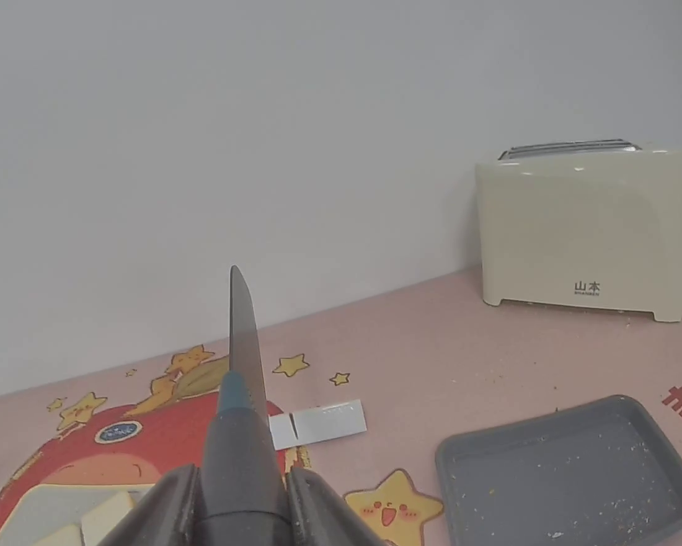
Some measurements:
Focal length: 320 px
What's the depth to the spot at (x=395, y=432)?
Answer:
From where the picture was taken, the spot at (x=395, y=432) is about 23.8 cm away.
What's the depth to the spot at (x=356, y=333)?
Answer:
From where the picture was taken, the spot at (x=356, y=333) is about 38.3 cm away.
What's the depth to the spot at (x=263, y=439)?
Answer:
From where the picture was taken, the spot at (x=263, y=439) is about 8.4 cm away.
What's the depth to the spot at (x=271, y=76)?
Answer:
From where the picture was taken, the spot at (x=271, y=76) is about 36.2 cm away.
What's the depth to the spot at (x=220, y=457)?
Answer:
From where the picture was taken, the spot at (x=220, y=457) is about 7.3 cm away.
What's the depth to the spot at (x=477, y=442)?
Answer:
From where the picture was taken, the spot at (x=477, y=442) is about 20.5 cm away.
